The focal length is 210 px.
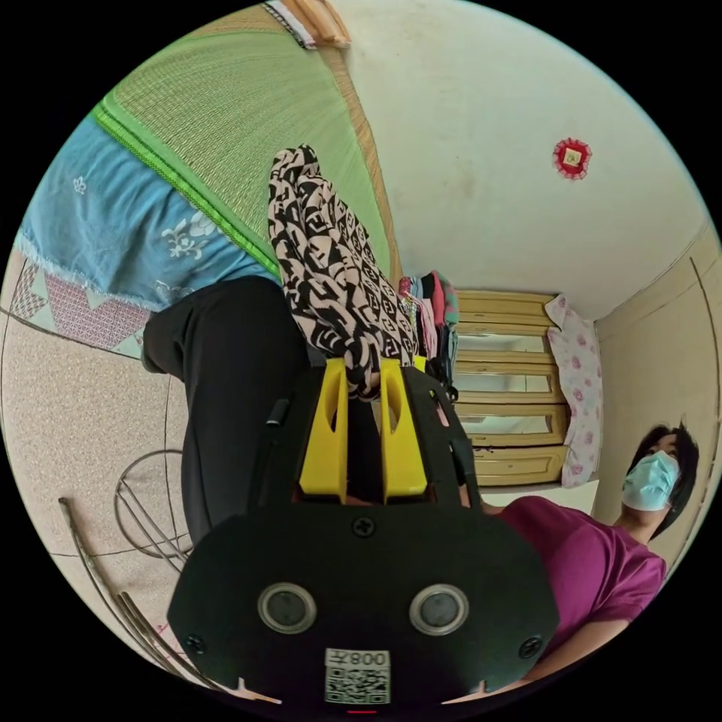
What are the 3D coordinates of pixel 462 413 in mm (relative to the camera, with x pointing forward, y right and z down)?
(1915, 966, 465)

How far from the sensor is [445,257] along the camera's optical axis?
1.689 metres

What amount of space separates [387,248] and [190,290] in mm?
1199

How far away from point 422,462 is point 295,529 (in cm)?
4.7

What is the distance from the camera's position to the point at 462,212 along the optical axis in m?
1.170

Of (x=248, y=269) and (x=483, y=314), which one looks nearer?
(x=248, y=269)

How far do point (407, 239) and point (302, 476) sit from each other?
186.5 centimetres

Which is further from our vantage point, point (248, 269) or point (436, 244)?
point (436, 244)

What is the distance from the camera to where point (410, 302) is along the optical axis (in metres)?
1.145

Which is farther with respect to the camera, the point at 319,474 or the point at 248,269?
the point at 248,269

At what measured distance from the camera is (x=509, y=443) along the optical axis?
5.444ft

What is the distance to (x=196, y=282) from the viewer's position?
24.9cm

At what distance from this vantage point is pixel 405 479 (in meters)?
0.064

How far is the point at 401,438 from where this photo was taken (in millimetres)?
77

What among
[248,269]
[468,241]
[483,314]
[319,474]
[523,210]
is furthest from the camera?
[483,314]

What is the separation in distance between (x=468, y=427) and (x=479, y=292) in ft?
4.729

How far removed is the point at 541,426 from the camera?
1.636 meters

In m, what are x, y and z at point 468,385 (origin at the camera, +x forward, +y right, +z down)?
(1.965, 1.055, 0.196)

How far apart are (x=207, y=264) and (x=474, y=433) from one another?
220.0cm

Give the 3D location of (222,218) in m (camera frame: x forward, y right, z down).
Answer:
(0.170, -0.159, -0.166)

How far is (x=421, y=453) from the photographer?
2.83 inches

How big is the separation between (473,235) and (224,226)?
179.2 cm

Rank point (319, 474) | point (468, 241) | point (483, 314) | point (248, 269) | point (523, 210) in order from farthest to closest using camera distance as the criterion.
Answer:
point (483, 314) > point (468, 241) > point (523, 210) > point (248, 269) > point (319, 474)
